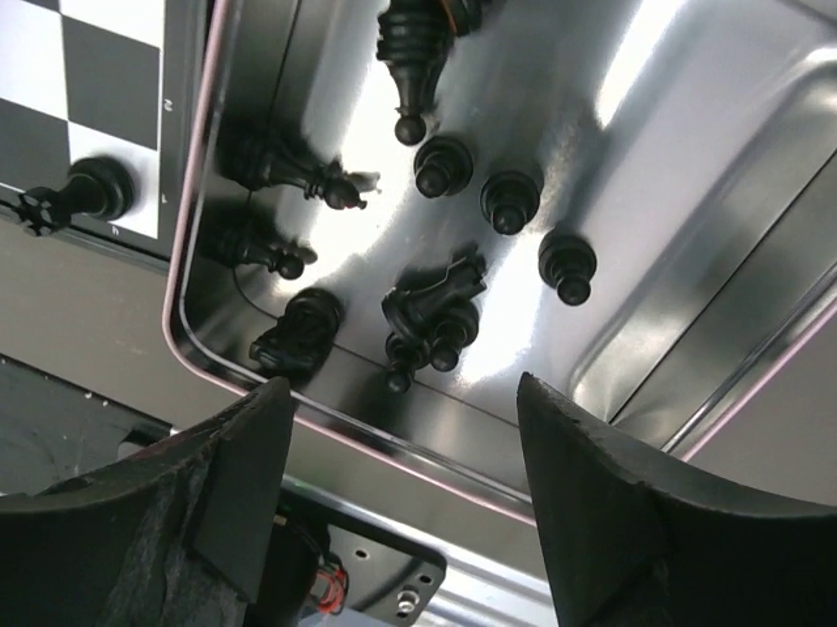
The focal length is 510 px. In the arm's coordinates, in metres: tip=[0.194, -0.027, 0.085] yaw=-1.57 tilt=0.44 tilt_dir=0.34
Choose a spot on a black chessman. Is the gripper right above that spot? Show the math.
Black chessman: at (97, 190)
Going straight down, the gripper lands at: (429, 305)
Gap right in the image ≈ -0.123 m
Gap up in the image ≈ 0.041 m
Image right, in the arm's axes = (cos(yaw), sin(yaw)) = (cos(-1.57), sin(-1.57)) = (0.001, -1.000)
Image up, in the arm's axes = (-sin(yaw), cos(yaw)) = (1.000, 0.001)
Move = gap right × image right + gap up × image up = -0.123 × (0.001, -1.000) + 0.041 × (1.000, 0.001) = (0.041, 0.123) m
Goal = tip + move = (0.194, -0.027) + (0.041, 0.123) = (0.235, 0.096) m
Distance to move = √(0.041² + 0.123²) = 0.130 m
Lined up (within 0.02 m)? 0.130 ≥ 0.02, so no
